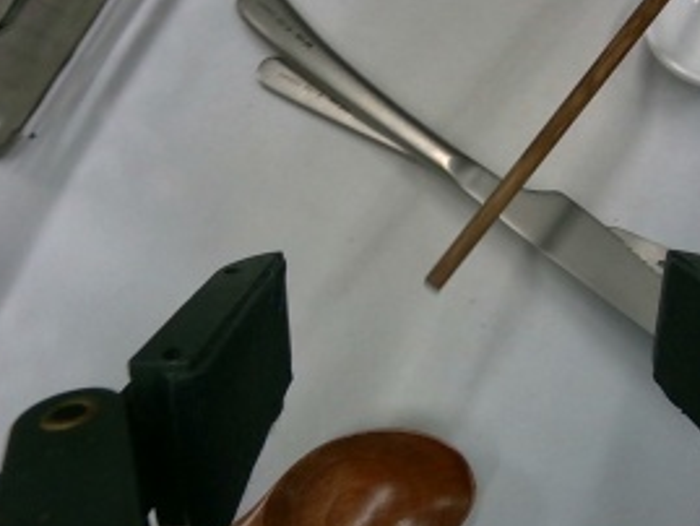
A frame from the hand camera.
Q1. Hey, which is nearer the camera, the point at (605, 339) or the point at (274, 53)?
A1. point at (605, 339)

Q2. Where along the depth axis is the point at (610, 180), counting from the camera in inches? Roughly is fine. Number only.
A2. 7

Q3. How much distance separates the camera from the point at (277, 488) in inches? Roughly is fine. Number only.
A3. 7

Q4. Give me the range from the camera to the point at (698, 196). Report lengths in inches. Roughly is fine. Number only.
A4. 7

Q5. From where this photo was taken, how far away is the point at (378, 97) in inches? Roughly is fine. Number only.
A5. 8

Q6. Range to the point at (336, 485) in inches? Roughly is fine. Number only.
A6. 7

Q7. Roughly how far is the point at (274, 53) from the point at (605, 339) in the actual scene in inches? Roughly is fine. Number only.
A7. 6

